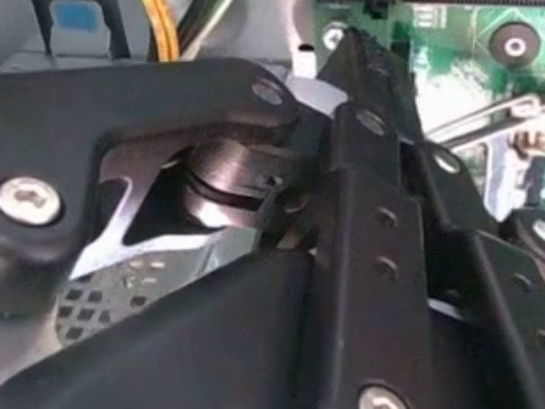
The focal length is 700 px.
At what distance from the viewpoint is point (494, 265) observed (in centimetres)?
9.8

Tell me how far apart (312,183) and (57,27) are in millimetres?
120

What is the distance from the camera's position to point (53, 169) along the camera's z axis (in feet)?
0.268

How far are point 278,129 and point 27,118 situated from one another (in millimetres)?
41

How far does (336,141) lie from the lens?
115 mm

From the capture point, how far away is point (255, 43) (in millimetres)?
190

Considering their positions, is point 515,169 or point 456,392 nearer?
point 456,392

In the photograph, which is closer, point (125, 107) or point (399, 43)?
point (125, 107)

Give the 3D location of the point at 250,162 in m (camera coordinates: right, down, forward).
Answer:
(-0.003, -0.007, 0.113)

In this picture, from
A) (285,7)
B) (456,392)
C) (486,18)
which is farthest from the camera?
(285,7)

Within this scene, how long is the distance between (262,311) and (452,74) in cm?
11.0

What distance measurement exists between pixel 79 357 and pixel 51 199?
1.9 centimetres

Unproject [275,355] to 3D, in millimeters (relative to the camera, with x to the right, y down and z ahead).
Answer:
(0, 16, 77)

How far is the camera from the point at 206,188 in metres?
0.116

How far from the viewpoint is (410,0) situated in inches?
6.13

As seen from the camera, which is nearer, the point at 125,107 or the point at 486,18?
the point at 125,107

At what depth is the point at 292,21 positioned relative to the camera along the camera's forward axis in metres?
0.182

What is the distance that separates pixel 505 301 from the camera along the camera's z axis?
92mm

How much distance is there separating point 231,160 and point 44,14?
0.116m

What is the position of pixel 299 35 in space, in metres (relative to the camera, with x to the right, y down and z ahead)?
(0.007, -0.046, 0.185)

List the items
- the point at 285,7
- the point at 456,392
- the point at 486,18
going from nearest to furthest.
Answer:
the point at 456,392
the point at 486,18
the point at 285,7

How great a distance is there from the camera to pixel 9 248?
0.071 metres

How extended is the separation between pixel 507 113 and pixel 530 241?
2.52 inches
